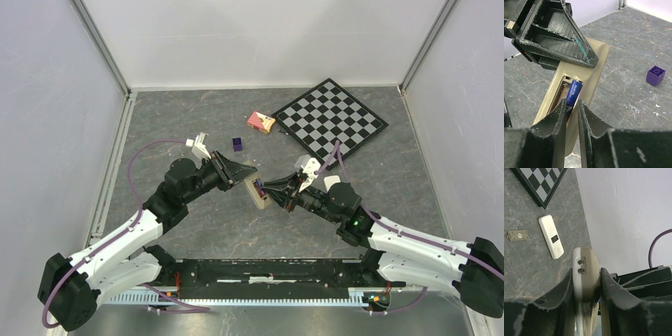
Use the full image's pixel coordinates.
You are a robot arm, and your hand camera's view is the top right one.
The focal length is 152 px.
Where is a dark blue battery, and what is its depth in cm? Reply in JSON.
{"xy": [574, 91], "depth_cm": 15.2}
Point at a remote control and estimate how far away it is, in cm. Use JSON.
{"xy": [599, 63], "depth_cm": 16.4}
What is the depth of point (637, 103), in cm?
39.4
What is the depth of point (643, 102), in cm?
39.4
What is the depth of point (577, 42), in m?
0.161
